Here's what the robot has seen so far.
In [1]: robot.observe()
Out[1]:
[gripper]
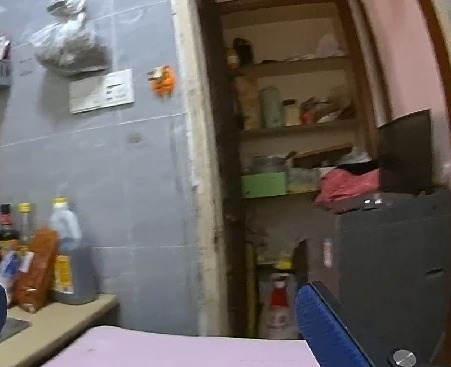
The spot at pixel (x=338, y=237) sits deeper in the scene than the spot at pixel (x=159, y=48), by 308 millimeters.
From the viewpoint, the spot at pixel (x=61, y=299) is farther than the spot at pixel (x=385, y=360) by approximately 631 millimeters.
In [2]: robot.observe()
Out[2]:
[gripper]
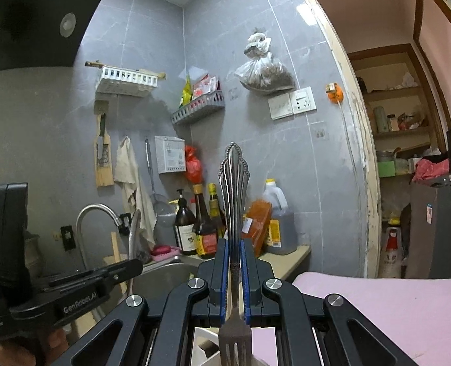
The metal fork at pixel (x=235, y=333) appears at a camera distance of 93 millimeters.
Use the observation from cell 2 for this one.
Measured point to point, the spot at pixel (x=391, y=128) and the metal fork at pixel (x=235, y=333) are 1953 millimeters apart.
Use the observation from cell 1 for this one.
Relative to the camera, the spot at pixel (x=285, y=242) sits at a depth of 2012 millimeters.
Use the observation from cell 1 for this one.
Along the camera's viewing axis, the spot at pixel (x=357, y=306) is 1068 millimeters out.
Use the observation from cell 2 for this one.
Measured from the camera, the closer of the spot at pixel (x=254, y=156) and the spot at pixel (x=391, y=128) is the spot at pixel (x=254, y=156).
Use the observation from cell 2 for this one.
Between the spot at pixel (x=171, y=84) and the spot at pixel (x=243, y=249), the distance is 1021 millimeters.
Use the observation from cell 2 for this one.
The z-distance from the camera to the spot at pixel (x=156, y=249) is 741 millimeters.
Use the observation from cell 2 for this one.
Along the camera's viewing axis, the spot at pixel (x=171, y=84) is 922 millimeters out.
